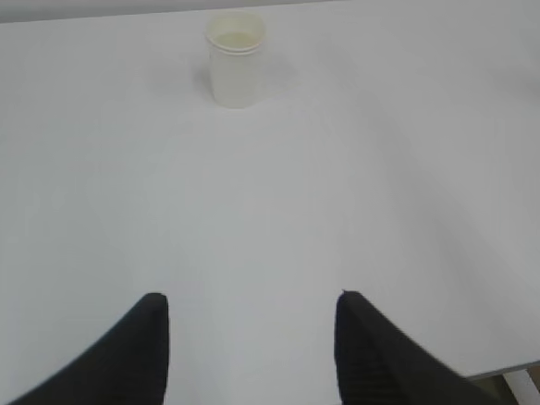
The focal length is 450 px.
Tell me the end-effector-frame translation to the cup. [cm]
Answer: Shift 1.5cm left, 6.9cm up and 44.2cm forward.
